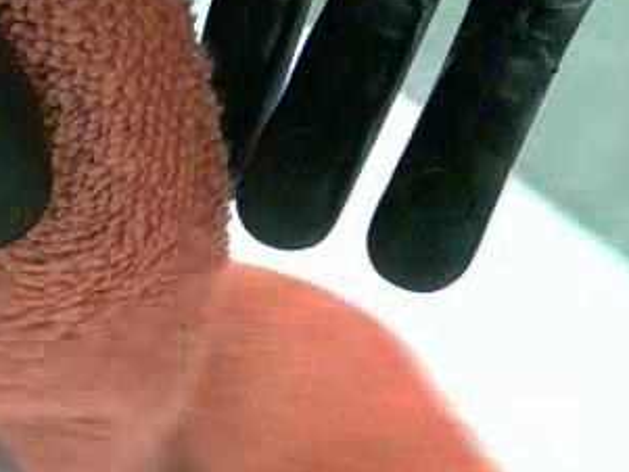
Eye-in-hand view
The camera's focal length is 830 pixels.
Operator: how far away is the surface at x=556, y=90 from the surface at x=617, y=189
Measure in cm. Number only.
Robot: 8.8
Operator: What's the range from the camera to the surface at x=600, y=349? Measure in cm. Number only.
Robot: 48.9
Operator: How far does the camera sit from the surface at x=556, y=90? Measure in cm. Number only.
Robot: 67.5
Operator: Is the surface at x=556, y=429 nearer to the camera than the surface at x=496, y=303, or the other way round?
Robot: surface at x=556, y=429
Operator: Looking at this photo, what's the depth of the surface at x=617, y=189? Measure in cm. Number only.
Robot: 65.8
